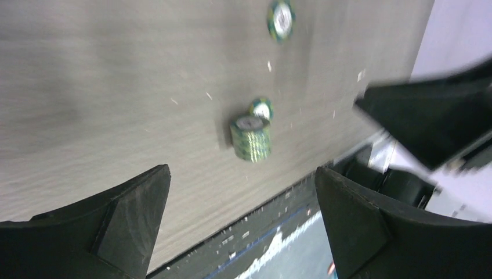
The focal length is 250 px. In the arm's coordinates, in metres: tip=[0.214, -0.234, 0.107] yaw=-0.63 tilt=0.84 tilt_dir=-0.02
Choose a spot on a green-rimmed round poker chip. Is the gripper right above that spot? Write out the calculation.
Green-rimmed round poker chip: pixel (281, 17)
Going straight down, the gripper lands at: (166, 127)
Offset right in the image ≈ 0.132 m
Offset up in the image ≈ 0.086 m
Image right, in the arm's axes = (cos(yaw), sin(yaw)) = (cos(-0.63), sin(-0.63)) = (0.808, -0.589)
Image up, in the arm's axes = (-sin(yaw), cos(yaw)) = (0.589, 0.808)
Move = offset right * image right + offset up * image up = 0.132 * (0.808, -0.589) + 0.086 * (0.589, 0.808) = (0.157, -0.008) m
New position = tip + move = (0.214, -0.234) + (0.157, -0.008) = (0.371, -0.242) m
Length of the move = sqrt(0.157^2 + (-0.008)^2) = 0.157 m
Lined up (within 0.02 m)? 0.157 >= 0.02, so no
